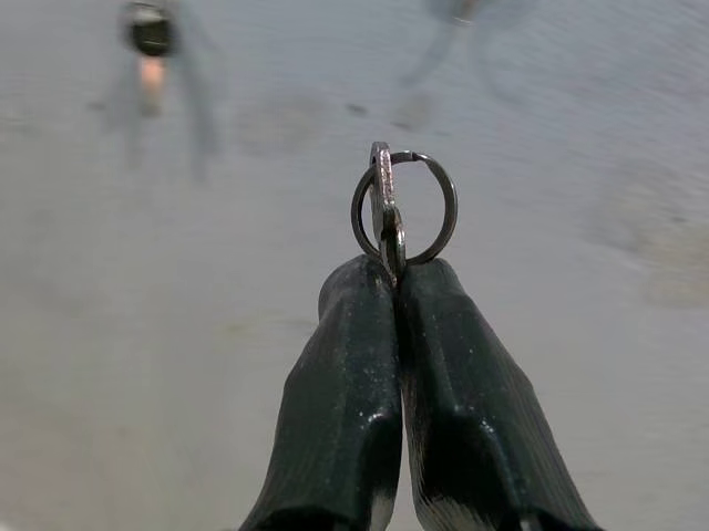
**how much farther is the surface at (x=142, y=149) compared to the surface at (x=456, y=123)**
~0.087 m

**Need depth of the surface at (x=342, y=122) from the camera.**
~0.341 m

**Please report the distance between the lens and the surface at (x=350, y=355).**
~0.064 m

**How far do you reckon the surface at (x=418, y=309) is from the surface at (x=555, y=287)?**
~0.280 m

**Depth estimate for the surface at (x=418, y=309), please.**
~0.075 m

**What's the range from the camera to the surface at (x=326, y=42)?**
~0.328 m

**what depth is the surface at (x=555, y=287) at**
~0.320 m

